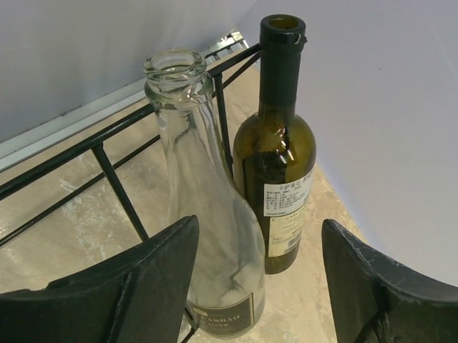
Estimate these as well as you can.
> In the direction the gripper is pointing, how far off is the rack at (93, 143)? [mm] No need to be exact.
25 mm
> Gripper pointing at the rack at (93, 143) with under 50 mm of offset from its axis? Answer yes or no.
No
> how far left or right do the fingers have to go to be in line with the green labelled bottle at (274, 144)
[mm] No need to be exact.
7 mm to the right
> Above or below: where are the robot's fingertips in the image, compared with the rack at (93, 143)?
Below
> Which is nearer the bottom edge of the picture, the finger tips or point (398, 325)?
Point (398, 325)
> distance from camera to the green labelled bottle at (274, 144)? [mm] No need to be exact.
250 mm
